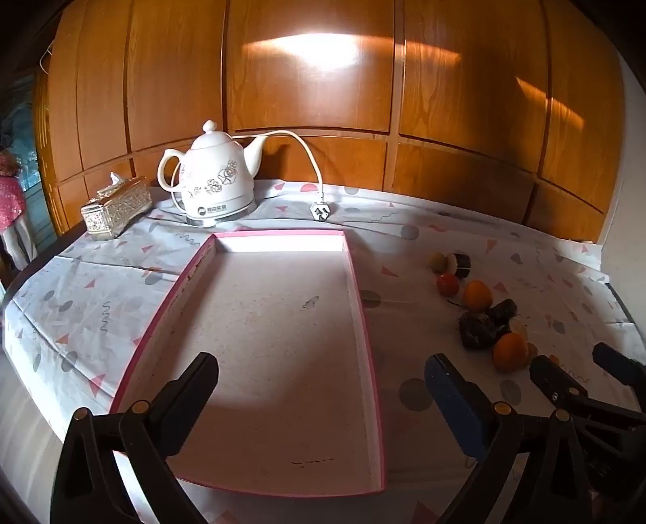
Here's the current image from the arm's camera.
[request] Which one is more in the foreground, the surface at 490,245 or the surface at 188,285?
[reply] the surface at 188,285
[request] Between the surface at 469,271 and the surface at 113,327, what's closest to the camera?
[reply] the surface at 113,327
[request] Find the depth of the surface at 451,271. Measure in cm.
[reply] 30.7 cm
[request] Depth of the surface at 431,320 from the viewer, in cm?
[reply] 24.5 cm
